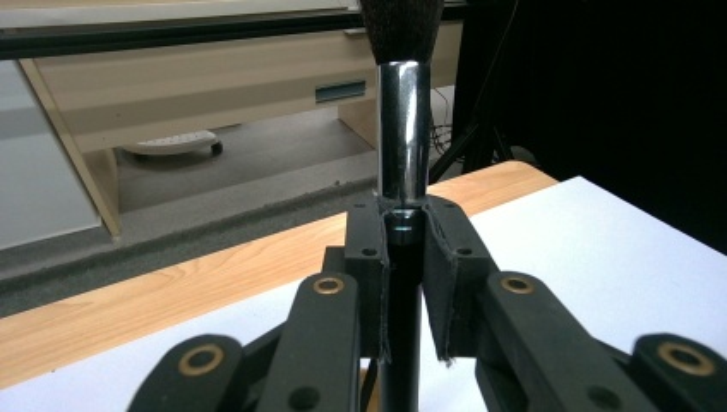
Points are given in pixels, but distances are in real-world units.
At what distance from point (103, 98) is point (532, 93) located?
1.388 m

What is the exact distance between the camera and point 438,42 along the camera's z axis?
1486 mm

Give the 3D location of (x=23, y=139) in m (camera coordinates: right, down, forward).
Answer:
(-0.930, -0.180, 1.008)

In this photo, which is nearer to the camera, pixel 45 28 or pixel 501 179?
pixel 501 179

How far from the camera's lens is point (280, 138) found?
6.346ft

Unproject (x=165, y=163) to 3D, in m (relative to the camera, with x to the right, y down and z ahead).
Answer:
(-0.919, -0.194, 1.713)

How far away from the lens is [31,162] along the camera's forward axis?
1.045 metres

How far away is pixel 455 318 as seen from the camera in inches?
2.95

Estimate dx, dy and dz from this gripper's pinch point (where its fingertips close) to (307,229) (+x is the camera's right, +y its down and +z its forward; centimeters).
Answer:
(-7.6, 2.0, 32.2)

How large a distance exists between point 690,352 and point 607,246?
399 millimetres

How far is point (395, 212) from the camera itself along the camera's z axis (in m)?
0.085

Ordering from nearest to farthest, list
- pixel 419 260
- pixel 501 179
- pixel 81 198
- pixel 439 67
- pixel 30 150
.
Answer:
pixel 419 260
pixel 501 179
pixel 30 150
pixel 81 198
pixel 439 67

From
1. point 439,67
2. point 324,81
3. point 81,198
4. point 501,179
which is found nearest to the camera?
point 501,179

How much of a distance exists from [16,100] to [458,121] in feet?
4.548

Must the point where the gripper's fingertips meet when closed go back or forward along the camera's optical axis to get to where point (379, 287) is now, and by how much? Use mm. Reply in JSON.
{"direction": "back", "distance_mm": 39}

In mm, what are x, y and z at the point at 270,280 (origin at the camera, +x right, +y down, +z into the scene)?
(-94, 74, 370)

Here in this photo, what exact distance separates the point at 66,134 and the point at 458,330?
4.463 feet

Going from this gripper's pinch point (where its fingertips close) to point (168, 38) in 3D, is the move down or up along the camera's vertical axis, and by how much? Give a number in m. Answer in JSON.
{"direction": "up", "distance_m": 0.371}

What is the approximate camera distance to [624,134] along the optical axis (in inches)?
42.30

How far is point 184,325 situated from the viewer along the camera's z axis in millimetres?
304

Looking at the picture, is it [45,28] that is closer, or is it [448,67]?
[45,28]

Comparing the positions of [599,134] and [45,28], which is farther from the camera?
[599,134]

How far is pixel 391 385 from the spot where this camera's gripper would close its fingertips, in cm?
4.3

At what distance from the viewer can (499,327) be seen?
0.063 meters

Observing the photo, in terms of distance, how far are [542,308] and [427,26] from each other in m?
0.059

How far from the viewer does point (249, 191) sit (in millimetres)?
1548

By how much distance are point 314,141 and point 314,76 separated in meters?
0.581
